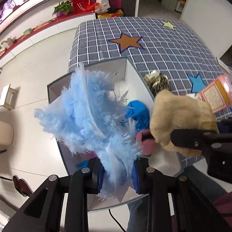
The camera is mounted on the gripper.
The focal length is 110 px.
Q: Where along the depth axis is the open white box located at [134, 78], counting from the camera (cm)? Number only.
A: 25.0
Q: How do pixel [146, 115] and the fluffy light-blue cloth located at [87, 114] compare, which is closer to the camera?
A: fluffy light-blue cloth located at [87, 114]
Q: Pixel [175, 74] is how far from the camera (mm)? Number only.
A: 330
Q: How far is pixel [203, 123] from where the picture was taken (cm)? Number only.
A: 7.5
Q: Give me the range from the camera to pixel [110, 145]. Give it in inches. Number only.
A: 3.4
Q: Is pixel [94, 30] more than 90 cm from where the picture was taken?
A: No.
